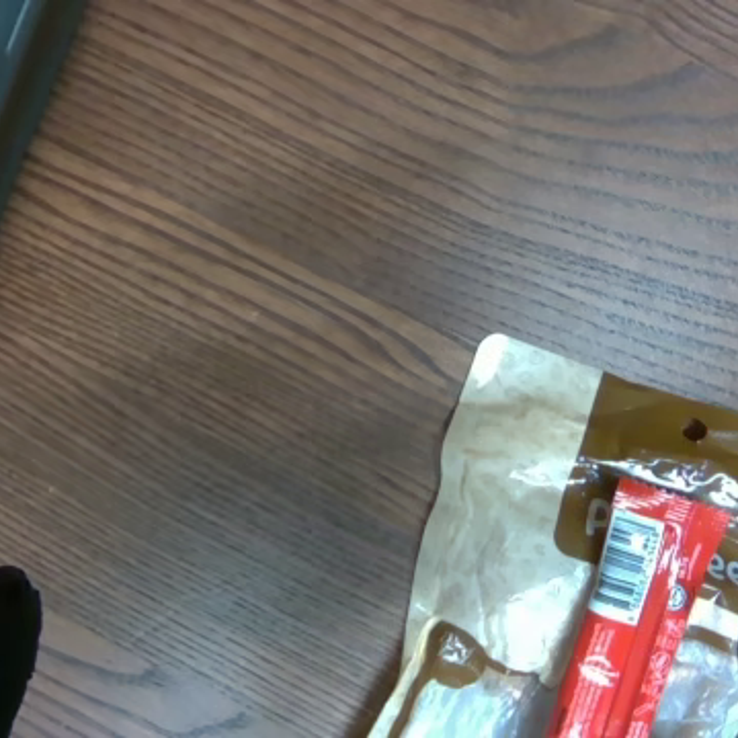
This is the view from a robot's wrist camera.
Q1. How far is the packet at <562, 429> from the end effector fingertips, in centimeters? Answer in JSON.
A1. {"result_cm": 15.7}

